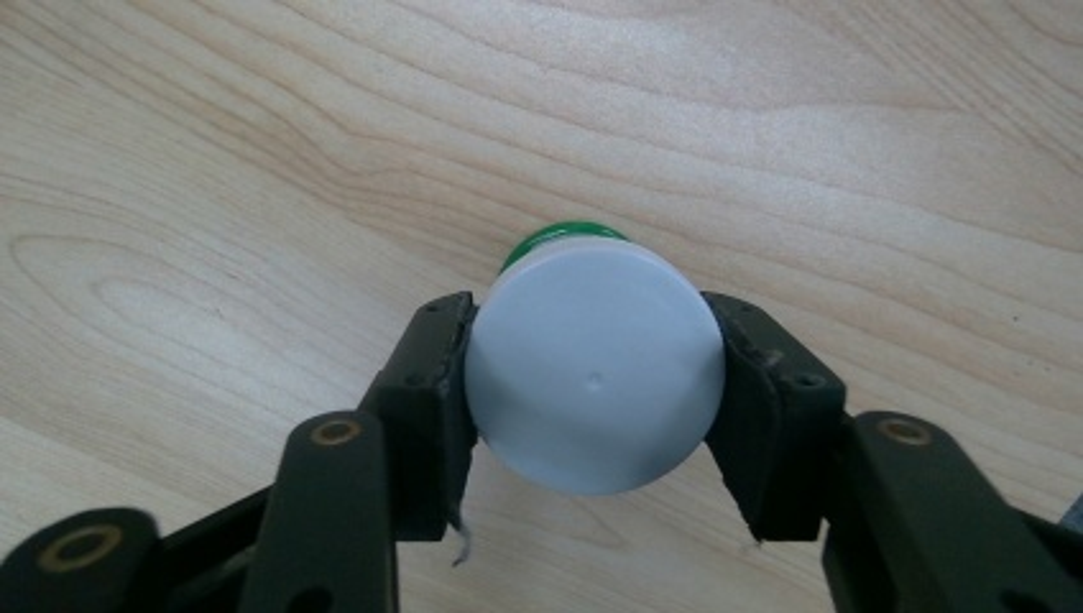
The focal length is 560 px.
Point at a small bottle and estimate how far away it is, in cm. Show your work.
Position in the image: (596, 351)
Edges: (530, 480), (658, 256)
Apparent size = √((658 − 530)² + (480 − 256)²) = 258 px
Real size ≈ 4.0 cm
Distance from the camera = focal length × real size ÷ apparent size = 560 × 4.0 ÷ 258 = 8.7 cm
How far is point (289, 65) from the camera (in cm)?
12.5
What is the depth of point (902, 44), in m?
0.12
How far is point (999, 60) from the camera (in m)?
0.12
